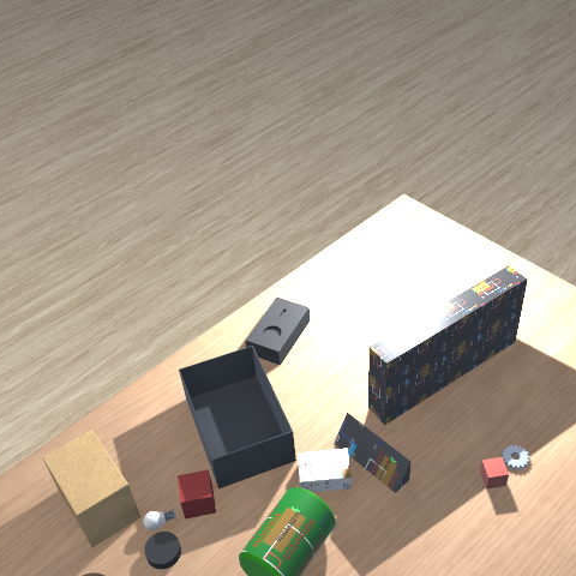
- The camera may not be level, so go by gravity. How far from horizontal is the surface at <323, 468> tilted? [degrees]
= 0
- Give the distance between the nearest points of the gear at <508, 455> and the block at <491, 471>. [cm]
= 0.9
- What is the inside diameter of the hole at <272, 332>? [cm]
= 2.9
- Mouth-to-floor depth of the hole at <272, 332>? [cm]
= 0.6
